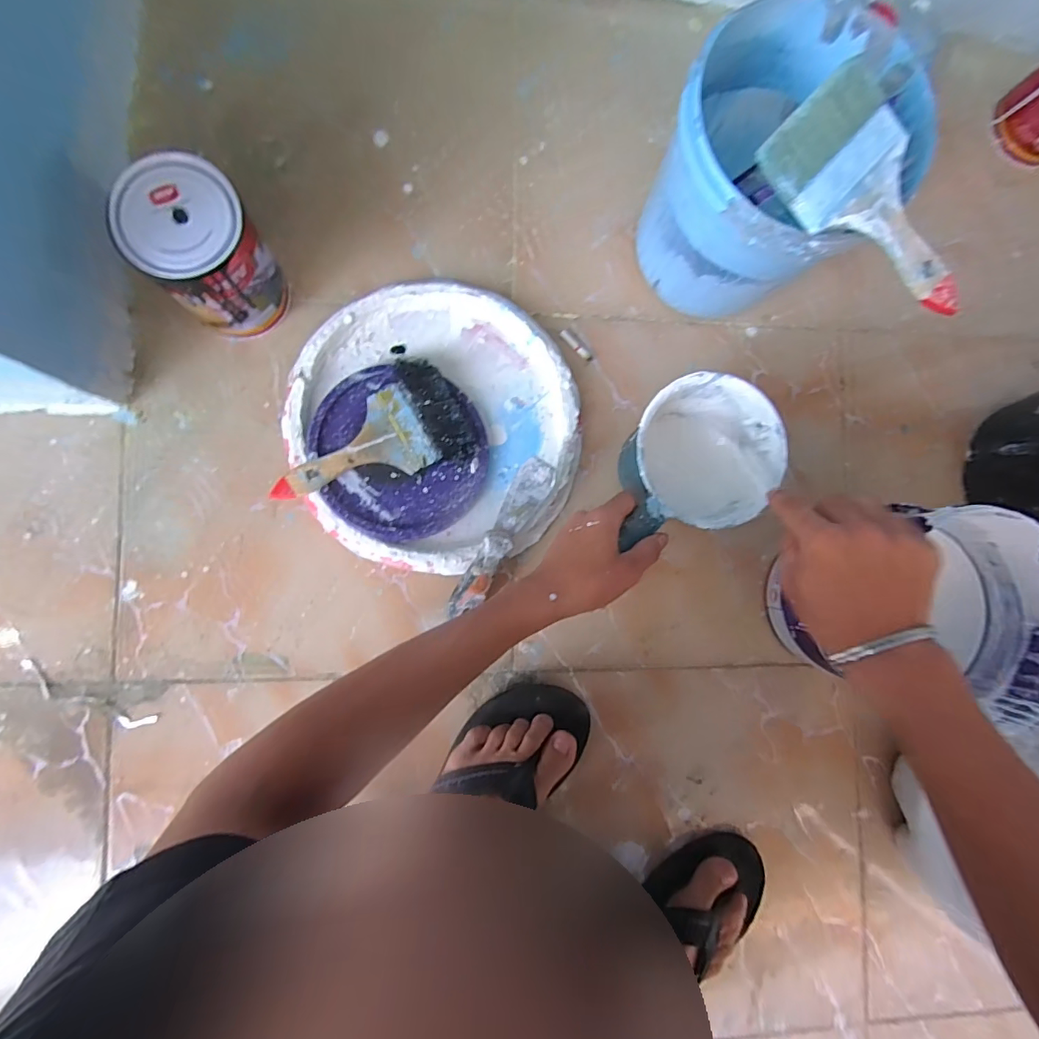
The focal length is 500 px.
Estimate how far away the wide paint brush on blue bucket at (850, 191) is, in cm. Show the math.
Opposite edges: (795, 107), (957, 311)
True span ≈ 20.1 cm
Span in pixels = √((957 - 795)² + (311 - 107)²) = 260 px
Distance = focal length × true span / span in pixels = 500 × 20.1 / 260 = 38.7 cm
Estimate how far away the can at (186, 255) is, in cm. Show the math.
Opposite edges: (119, 175), (287, 306)
True span ≈ 20.2 cm
Span in pixels = √((287 - 119)² + (306 - 175)²) = 213 px
Distance = focal length × true span / span in pixels = 500 × 20.2 / 213 = 47.4 cm
